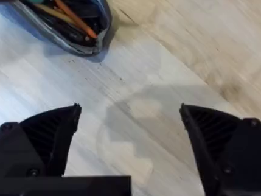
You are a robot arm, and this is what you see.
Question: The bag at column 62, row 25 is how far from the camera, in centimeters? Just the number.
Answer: 37.5

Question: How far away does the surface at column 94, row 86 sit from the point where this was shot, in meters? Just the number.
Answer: 0.408

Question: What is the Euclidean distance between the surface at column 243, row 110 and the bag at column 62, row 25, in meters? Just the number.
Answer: 0.348

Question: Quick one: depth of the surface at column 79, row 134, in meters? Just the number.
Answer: 0.413

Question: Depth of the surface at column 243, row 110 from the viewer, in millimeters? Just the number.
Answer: 397

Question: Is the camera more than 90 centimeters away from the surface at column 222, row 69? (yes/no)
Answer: No

